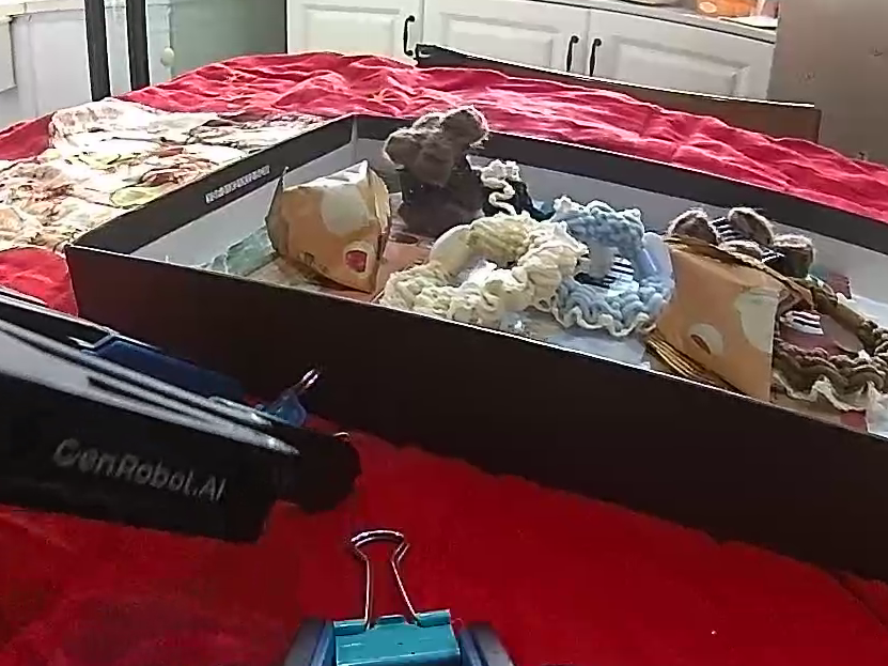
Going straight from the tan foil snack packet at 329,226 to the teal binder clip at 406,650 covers 20cm.
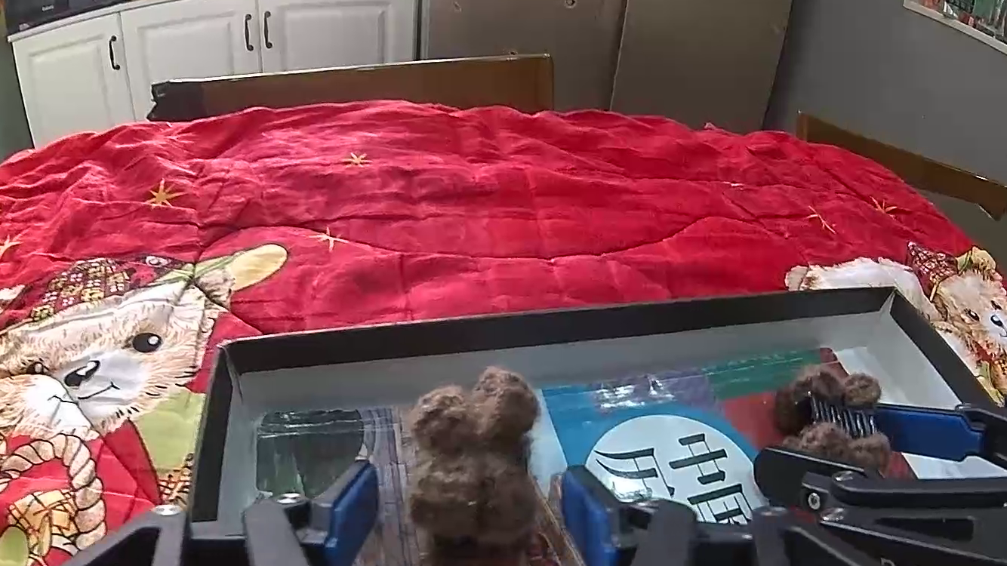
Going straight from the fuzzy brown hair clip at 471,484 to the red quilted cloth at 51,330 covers 24cm.
